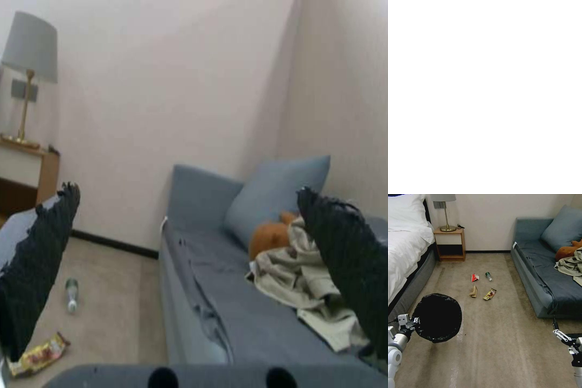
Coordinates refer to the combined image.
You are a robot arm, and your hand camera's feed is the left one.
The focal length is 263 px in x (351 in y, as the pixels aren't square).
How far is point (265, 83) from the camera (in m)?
2.038
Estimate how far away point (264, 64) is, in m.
2.028
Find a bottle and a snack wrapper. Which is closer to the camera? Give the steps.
Bottle: at (71, 294), depth ≈ 117.0 cm
Snack wrapper: at (39, 353), depth ≈ 85.3 cm
Depths: 85.3 < 117.0
Closer: snack wrapper
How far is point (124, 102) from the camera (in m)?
1.957
